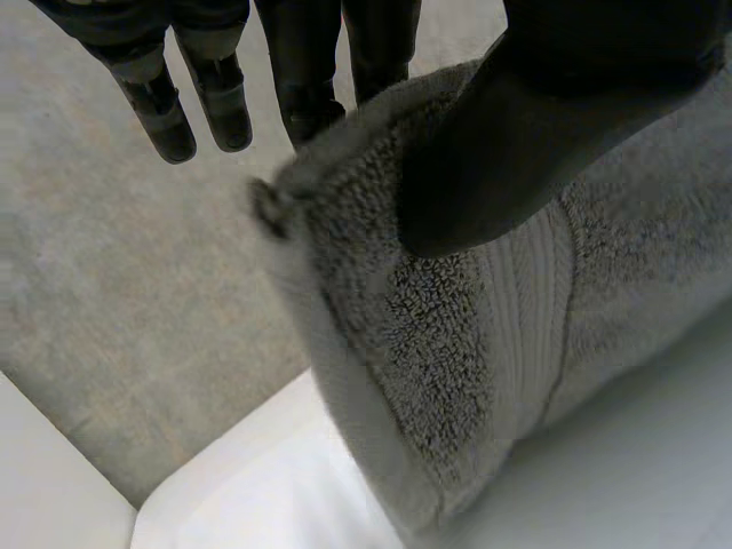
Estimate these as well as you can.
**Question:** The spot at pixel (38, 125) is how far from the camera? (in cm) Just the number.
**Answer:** 55.8

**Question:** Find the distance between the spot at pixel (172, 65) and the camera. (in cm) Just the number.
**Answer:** 60.2

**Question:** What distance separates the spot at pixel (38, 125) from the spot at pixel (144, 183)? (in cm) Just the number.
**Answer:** 13.6

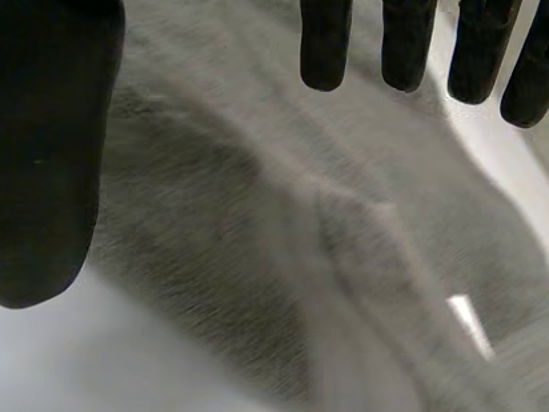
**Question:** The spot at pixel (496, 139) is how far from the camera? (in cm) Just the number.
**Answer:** 59.5

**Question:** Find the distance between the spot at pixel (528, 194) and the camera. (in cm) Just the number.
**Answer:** 55.4

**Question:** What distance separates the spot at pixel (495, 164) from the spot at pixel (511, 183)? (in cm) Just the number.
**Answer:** 2.7

